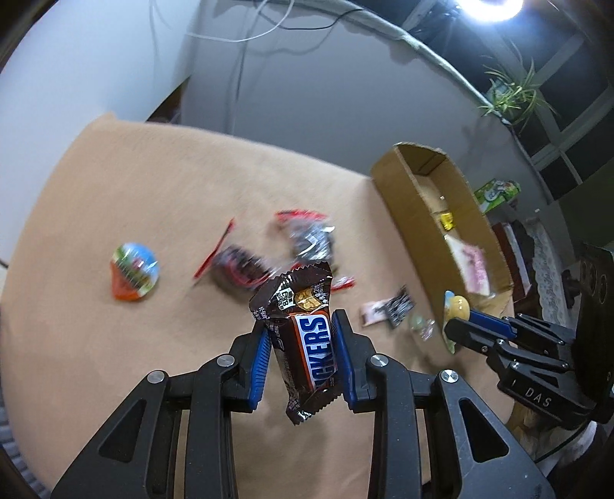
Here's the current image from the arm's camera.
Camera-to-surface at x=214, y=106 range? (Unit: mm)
556
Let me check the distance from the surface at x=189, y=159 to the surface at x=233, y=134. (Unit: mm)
545
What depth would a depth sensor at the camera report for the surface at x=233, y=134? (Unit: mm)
658
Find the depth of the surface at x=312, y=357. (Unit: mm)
98
